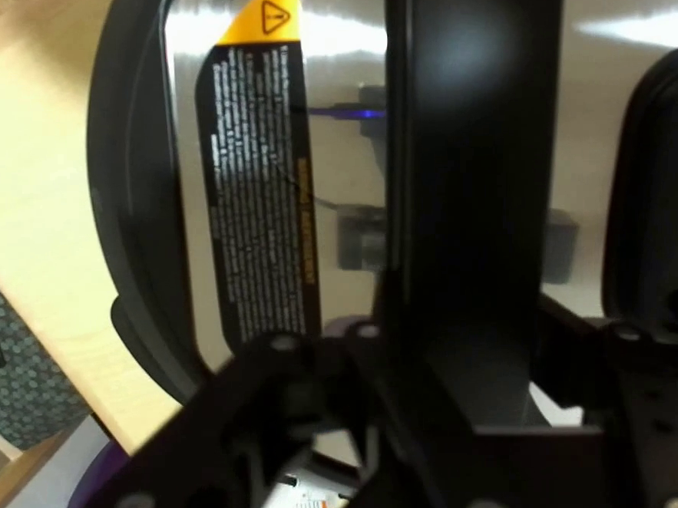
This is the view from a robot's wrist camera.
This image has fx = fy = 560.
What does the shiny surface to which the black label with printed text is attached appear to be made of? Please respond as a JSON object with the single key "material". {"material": "metal"}
Depth comparison between the surface at (x=666, y=77) and the warning label at (x=261, y=183): which is farther? Answer in JSON. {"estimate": "warning label at (x=261, y=183)"}
From this vantage point, how far off is the surface at (x=184, y=483) (centimetres)? Answer in JSON. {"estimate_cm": 8.3}
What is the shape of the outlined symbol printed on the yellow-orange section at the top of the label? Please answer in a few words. A triangle
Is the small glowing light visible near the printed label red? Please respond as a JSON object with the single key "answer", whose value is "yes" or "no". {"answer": "no"}
